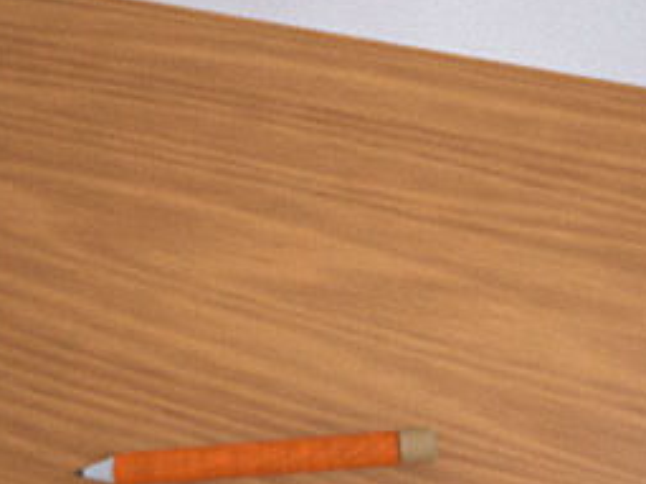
In this picture, how far from the camera is the marker at pixel column 267, row 457?
A. 0.148 meters
B. 0.405 meters
C. 0.089 meters
D. 0.245 meters
D
Given 0.1 meters, is the point at column 353, row 472 nearer the camera than that?
A. No
B. Yes
A
depth of the point at column 226, row 191 relative to the point at column 571, row 305, how much more
A. 0.020 meters
B. 0.010 meters
C. 0.041 meters
D. 0.005 meters
C
